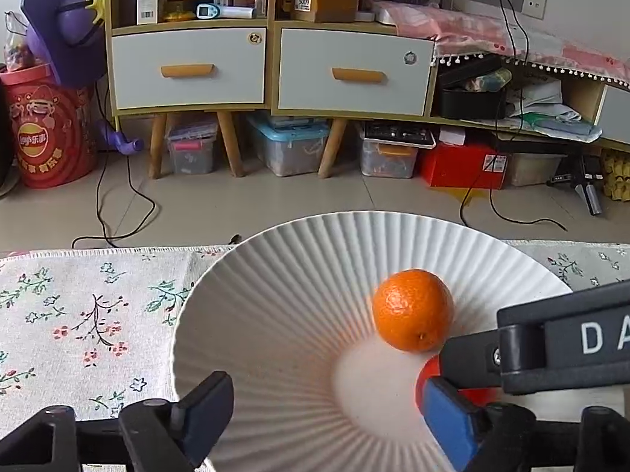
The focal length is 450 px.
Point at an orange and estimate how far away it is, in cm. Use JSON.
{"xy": [413, 310], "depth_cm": 20.1}
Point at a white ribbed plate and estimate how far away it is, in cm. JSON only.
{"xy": [280, 276], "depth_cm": 23.6}
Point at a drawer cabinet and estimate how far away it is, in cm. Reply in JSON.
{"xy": [274, 67], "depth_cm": 91.6}
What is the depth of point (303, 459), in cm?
16.3
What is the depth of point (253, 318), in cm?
21.4
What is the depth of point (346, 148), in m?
1.154
